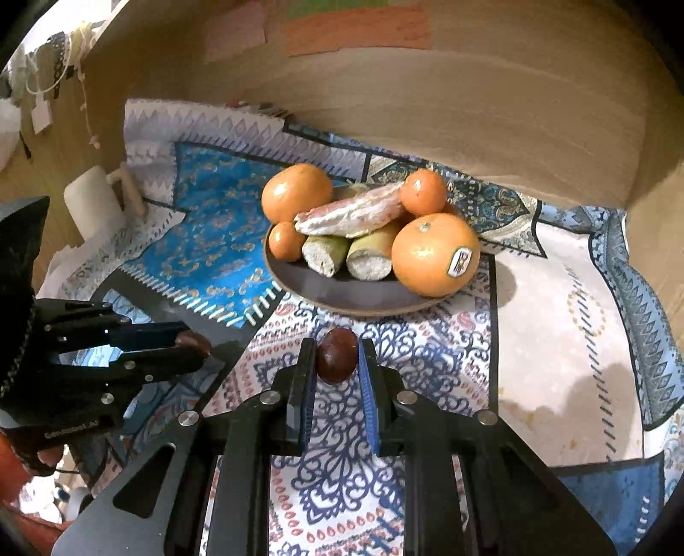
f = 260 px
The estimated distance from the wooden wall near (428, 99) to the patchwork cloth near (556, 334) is 296 mm.
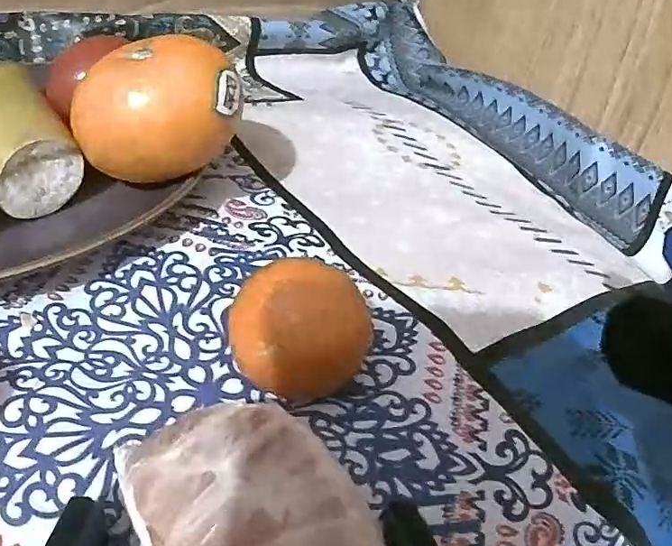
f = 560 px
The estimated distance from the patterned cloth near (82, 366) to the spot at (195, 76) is 102 mm.
